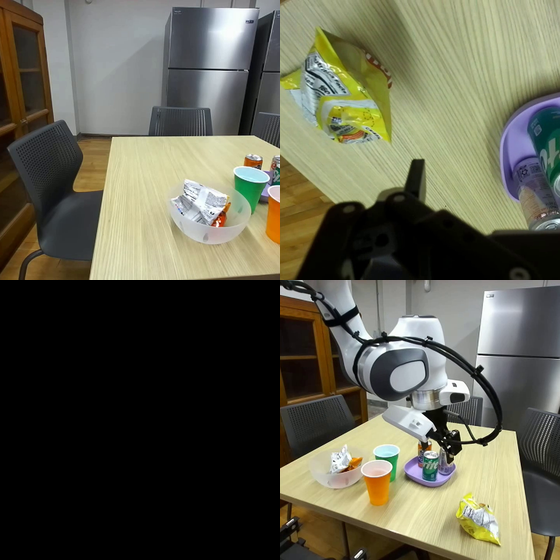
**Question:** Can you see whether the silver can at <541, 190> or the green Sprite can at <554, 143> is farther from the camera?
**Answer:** The silver can

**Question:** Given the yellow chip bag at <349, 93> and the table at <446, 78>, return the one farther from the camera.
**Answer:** The table

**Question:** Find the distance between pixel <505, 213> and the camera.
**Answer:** 46.4cm

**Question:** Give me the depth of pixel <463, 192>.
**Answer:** 43.7cm

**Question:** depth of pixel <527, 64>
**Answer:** 31.1cm

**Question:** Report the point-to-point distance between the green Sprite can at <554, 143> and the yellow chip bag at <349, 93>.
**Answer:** 21.3cm

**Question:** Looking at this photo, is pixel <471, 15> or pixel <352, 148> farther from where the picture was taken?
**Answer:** Pixel <352, 148>

